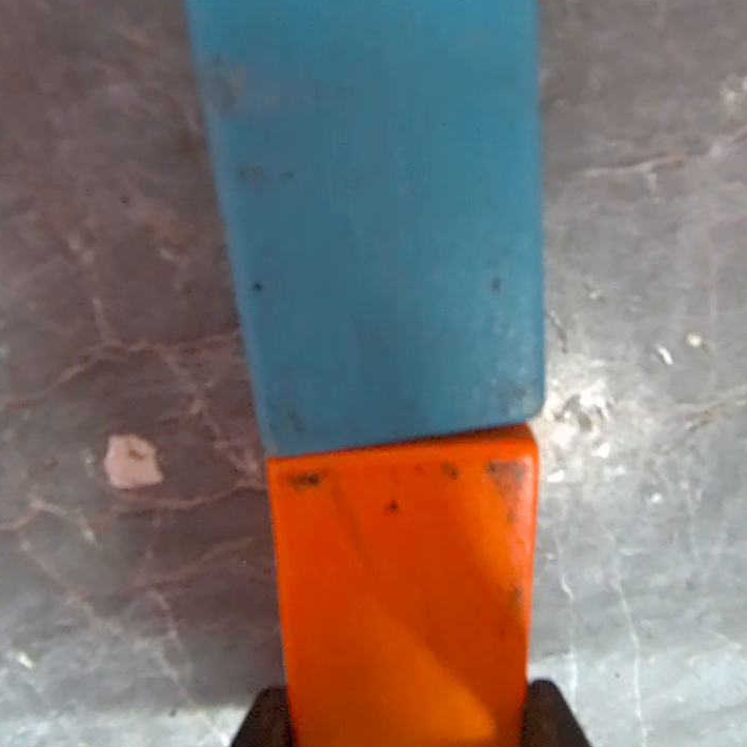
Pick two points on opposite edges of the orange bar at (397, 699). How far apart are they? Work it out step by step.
Real span ≈ 2.7 cm
Edge pixels: (292, 709), (525, 688)
Span in the image = √((525 - 292)² + (709 - 688)²) = 234 px
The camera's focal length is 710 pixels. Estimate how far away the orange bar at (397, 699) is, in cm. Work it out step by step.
Depth = focal length × real span / span in the image = 710 × 2.7 / 234 = 8.2 cm
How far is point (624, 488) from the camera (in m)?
0.10
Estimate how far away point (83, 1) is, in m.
0.07
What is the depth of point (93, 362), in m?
0.08
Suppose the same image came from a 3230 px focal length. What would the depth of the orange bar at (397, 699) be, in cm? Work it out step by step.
Depth = focal length × real span / span in the image = 3230 × 2.7 / 234 = 37.3 cm
